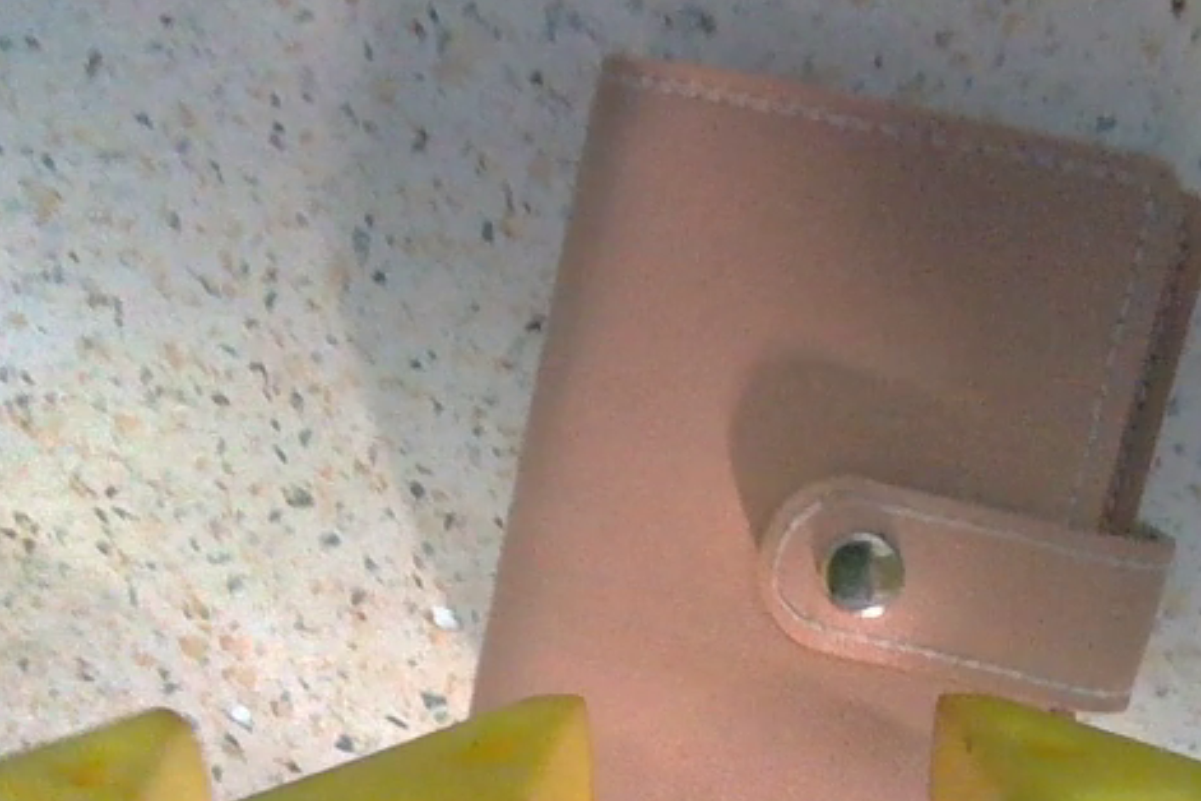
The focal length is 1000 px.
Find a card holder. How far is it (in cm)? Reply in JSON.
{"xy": [863, 345], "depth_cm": 11.5}
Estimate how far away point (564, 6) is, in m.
0.141
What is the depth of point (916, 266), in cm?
11.4
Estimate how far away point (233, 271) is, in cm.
15.5
